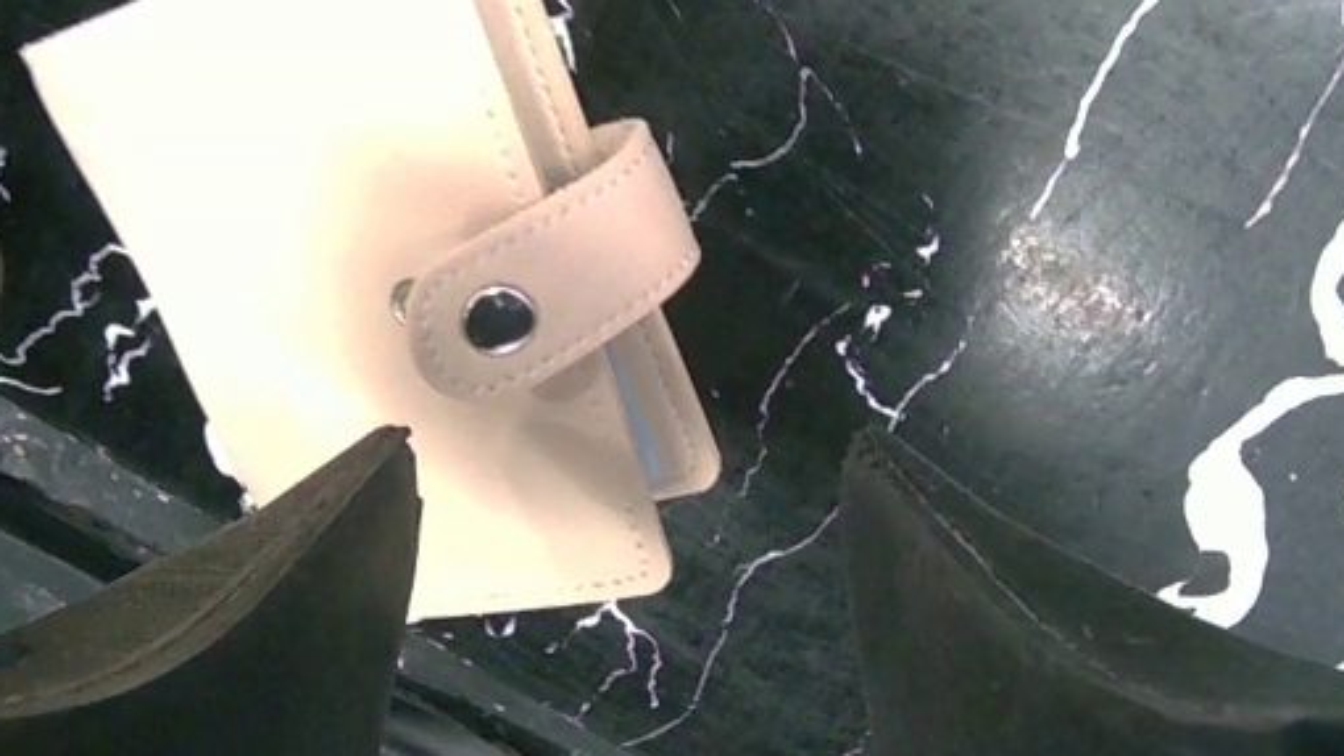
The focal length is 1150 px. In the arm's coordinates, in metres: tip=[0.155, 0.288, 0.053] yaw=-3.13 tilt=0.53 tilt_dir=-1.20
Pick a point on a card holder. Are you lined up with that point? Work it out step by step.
Card holder: pixel (470, 264)
Going straight down, the gripper lands at: (656, 376)
Offset right in the picture ≈ -0.020 m
Offset up in the picture ≈ 0.024 m
Picture right, in the arm's axes = (cos(yaw), sin(yaw)) = (cos(-3.13), sin(-3.13)) = (-1.000, -0.012)
Picture up, in the arm's axes = (-sin(yaw), cos(yaw)) = (0.012, -1.000)
Move = offset right · picture right + offset up · picture up = -0.020 · (-1.000, -0.012) + 0.024 · (0.012, -1.000) = (0.020, -0.024) m
Goal = tip + move = (0.155, 0.288) + (0.020, -0.024) = (0.175, 0.264) m
Distance to move = √(0.020² + (-0.024)²) = 0.031 m
Lined up (within 0.02 m)? 0.031 ≥ 0.02, so no
